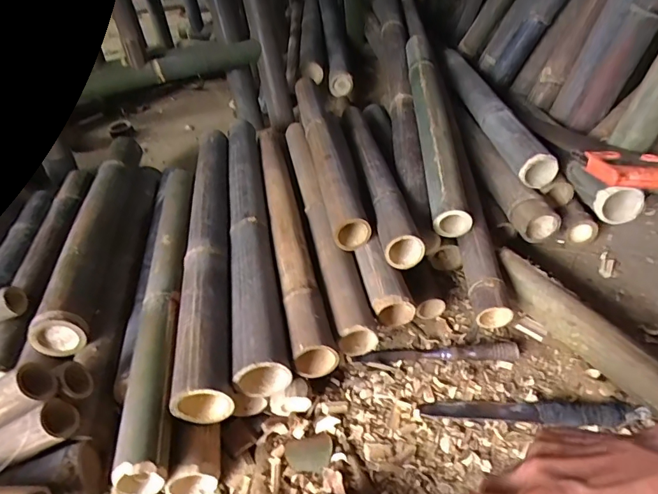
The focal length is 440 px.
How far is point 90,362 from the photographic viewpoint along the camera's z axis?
64.5 centimetres

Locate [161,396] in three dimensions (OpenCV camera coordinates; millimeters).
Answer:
(-207, 185, 544)

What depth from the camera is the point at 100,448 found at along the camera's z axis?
0.580 meters

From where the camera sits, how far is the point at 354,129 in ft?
3.431

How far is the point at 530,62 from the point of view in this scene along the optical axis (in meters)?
1.168

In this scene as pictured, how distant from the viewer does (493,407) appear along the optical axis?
59.5cm

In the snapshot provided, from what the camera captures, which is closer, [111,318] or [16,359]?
[16,359]

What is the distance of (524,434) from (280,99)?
41.25 inches

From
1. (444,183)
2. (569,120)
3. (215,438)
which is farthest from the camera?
(569,120)

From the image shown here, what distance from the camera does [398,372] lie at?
65.0 cm

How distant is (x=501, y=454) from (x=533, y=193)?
437 mm

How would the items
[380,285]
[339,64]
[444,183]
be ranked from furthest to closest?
[339,64] → [444,183] → [380,285]

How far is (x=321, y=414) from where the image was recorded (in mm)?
606

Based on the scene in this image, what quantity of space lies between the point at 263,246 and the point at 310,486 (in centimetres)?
35.7

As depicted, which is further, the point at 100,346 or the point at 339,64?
the point at 339,64

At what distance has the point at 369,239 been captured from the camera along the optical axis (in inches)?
27.44

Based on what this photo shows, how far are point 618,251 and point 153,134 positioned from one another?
50.71 inches

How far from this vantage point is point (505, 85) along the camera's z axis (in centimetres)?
119.9

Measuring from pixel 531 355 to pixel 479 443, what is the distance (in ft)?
0.545

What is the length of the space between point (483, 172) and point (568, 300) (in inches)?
12.82

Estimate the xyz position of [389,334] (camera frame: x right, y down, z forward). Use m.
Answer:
(0.098, 0.141, 0.706)

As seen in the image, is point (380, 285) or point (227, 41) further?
point (227, 41)

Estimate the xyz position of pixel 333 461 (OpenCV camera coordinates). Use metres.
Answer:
(0.005, 0.273, 0.559)
